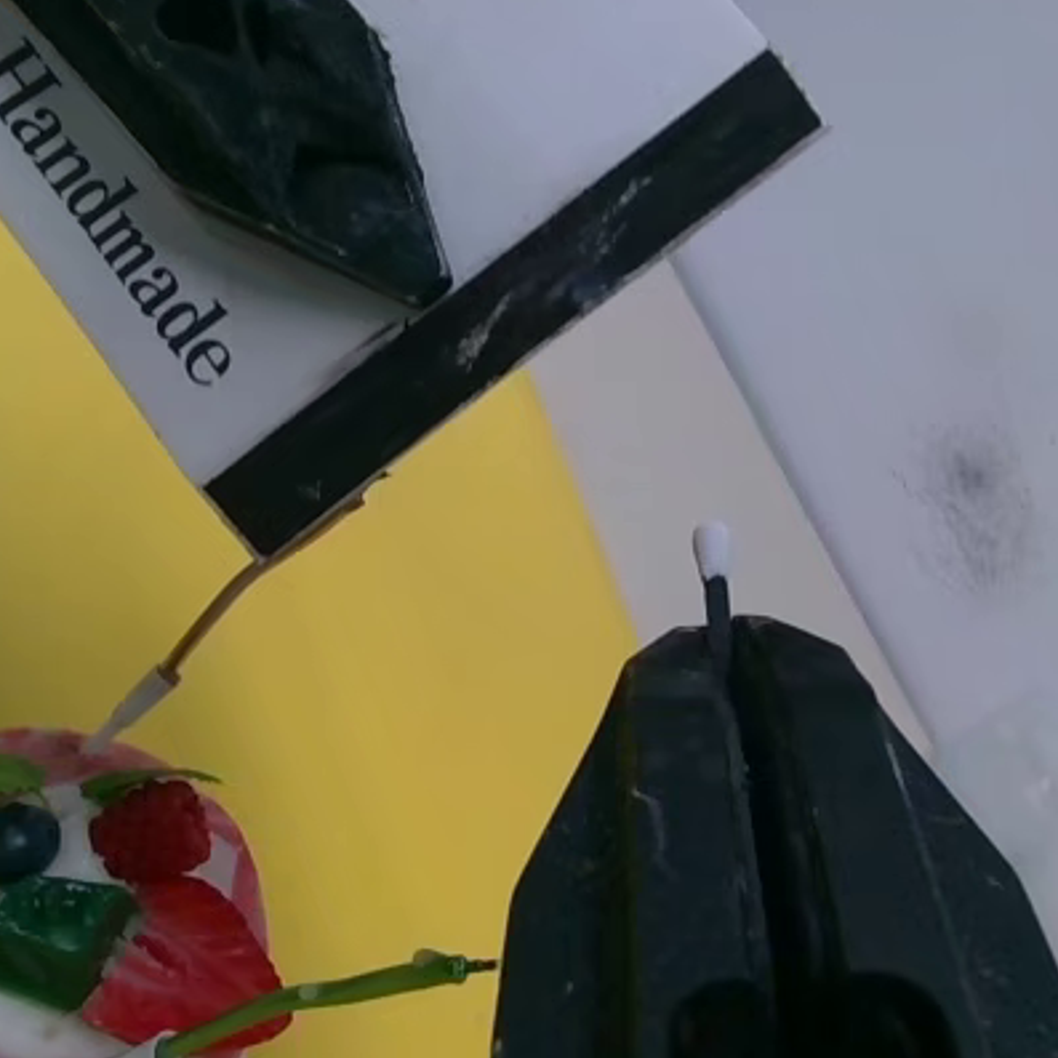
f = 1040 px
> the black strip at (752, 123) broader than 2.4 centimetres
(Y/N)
N
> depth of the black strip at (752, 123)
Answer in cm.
Approx. 12.0 centimetres
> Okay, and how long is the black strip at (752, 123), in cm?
Approx. 8.3 centimetres
